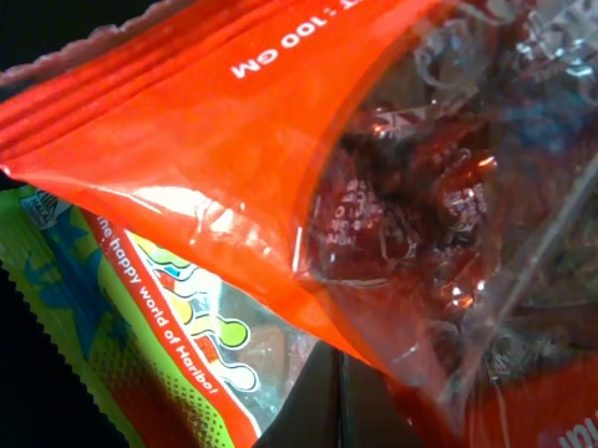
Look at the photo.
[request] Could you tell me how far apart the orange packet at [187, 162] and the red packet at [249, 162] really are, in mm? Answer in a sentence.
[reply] The distance is about 13 millimetres.
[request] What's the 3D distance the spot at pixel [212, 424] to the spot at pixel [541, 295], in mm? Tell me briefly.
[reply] Around 94 millimetres, point to point.
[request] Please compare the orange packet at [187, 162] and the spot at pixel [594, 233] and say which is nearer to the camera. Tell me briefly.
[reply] The orange packet at [187, 162].
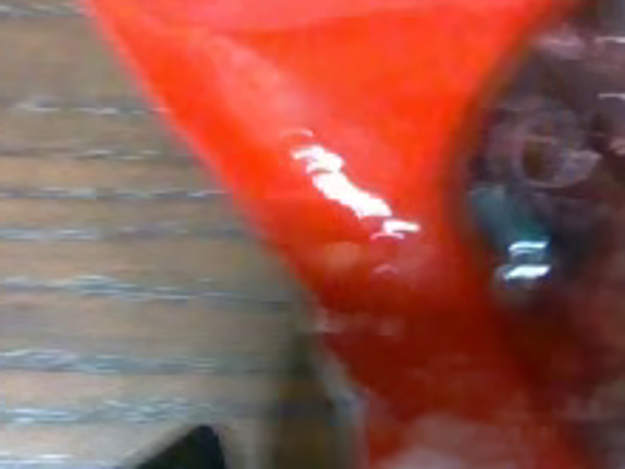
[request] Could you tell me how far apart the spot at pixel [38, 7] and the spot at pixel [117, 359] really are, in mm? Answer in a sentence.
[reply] The distance is about 44 millimetres.
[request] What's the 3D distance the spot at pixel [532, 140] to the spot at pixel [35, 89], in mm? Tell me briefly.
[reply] Around 68 millimetres, point to point.
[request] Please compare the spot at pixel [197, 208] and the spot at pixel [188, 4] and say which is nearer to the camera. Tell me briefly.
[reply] The spot at pixel [188, 4].
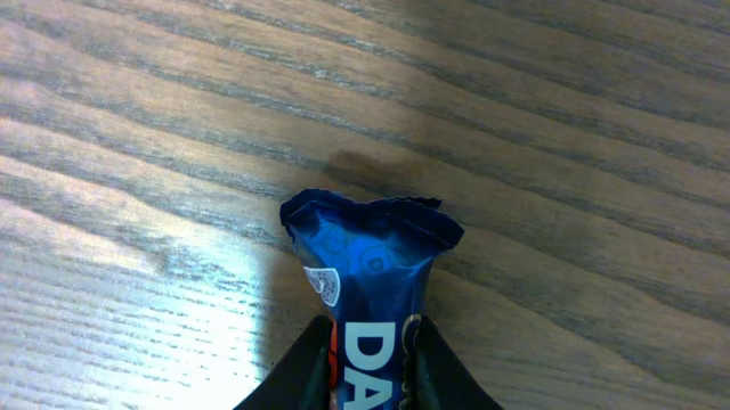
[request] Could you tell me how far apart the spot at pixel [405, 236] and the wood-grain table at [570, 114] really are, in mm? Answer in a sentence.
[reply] The distance is about 57 millimetres.
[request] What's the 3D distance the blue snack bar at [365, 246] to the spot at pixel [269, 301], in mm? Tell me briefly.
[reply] Around 38 millimetres, point to point.
